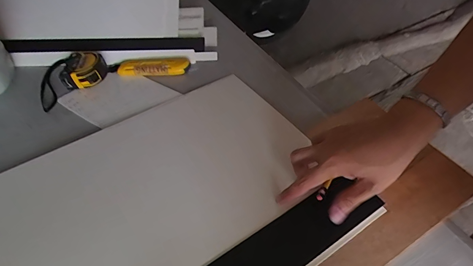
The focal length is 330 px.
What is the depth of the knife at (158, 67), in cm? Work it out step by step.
Edges: (117, 69), (189, 66)
Real span across the view ~ 13.1 cm
Apparent span = sqrt((189 - 117)**2 + (69 - 66)**2) = 72 px
Distance from the camera = focal length * real span / apparent span = 330 * 13.1 / 72 = 60.0 cm
